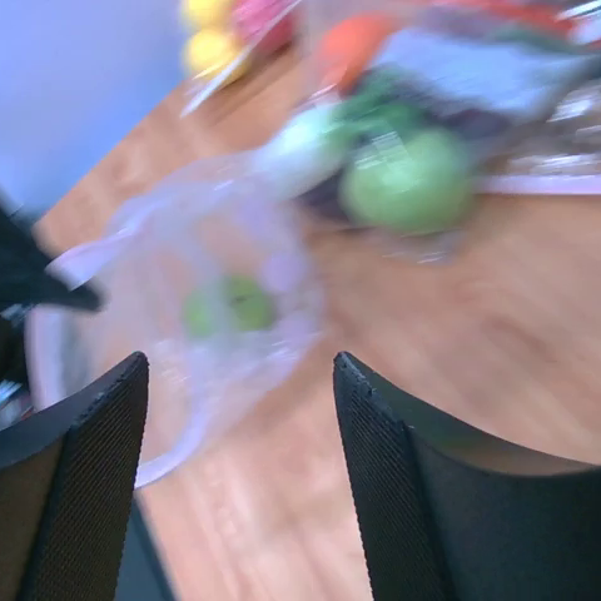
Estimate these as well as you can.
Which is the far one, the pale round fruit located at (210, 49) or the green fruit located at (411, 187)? The pale round fruit.
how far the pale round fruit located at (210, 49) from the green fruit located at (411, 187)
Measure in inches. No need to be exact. 15 in.
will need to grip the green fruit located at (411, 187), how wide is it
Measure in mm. 100 mm.
